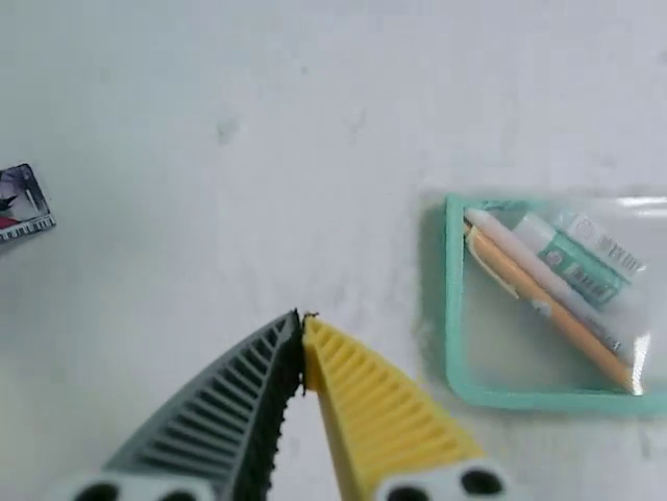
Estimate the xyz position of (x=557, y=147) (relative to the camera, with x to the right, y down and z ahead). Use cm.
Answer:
(14.8, -6.8, 31.4)

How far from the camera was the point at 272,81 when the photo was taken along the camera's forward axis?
1.099ft

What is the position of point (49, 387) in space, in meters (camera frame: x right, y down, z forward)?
(-0.189, 0.091, 0.312)

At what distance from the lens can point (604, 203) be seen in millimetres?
306

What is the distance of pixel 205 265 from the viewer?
1.047 ft

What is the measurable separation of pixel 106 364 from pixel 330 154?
0.205m

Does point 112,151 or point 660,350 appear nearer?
point 660,350

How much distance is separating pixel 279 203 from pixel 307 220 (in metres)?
0.023

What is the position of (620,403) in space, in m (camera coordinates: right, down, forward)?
(0.171, 0.092, 0.282)

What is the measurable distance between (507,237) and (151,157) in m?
0.245

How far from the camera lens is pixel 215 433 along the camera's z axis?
9.1 centimetres

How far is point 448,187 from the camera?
0.316m

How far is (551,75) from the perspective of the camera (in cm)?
32.0

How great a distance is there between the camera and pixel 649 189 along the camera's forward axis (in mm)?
305

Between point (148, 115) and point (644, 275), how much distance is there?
35.0 cm

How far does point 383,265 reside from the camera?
1.022 ft

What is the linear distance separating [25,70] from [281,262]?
243 mm

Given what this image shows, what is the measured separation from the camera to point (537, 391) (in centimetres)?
29.2

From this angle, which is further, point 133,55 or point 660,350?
point 133,55

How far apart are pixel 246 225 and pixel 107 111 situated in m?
0.134
